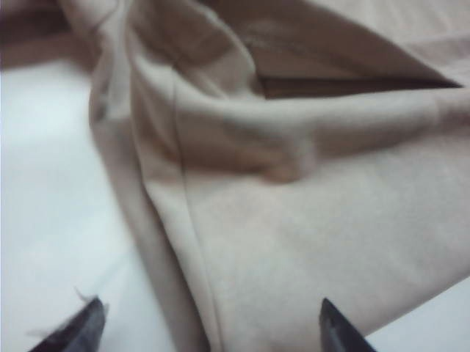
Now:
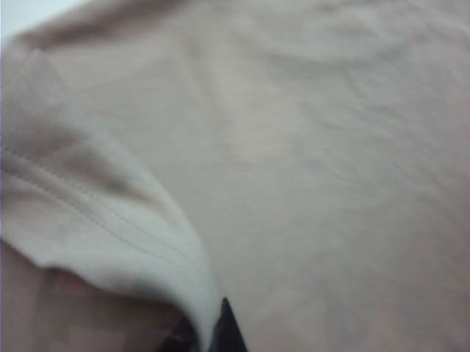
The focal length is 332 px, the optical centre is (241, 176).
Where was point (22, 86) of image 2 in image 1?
out of view
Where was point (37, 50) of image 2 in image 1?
out of view
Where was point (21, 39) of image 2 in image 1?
out of view
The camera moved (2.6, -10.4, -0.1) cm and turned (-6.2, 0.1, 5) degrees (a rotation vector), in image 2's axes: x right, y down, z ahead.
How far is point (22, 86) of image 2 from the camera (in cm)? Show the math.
Same point in image 1: out of view, so can't triangulate
Depth by eye ≈ 16.1 cm
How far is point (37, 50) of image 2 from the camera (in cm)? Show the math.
Same point in image 1: out of view, so can't triangulate
Depth by eye ≈ 16.1 cm
